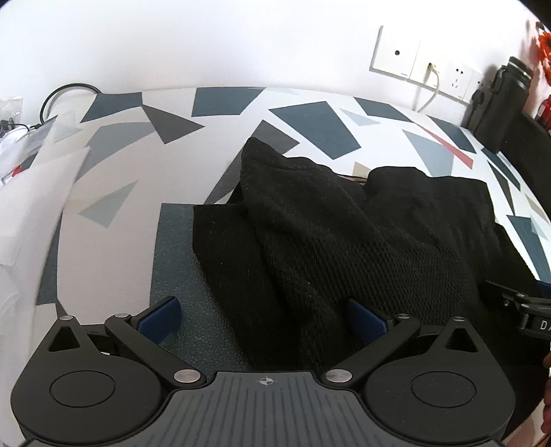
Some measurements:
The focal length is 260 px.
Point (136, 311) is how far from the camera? That's 15 cm.
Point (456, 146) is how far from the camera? That's 36 cm.
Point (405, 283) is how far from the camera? That's 14 cm.
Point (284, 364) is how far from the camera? That's 13 cm.
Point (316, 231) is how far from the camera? That's 15 cm.
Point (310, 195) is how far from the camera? That's 17 cm.
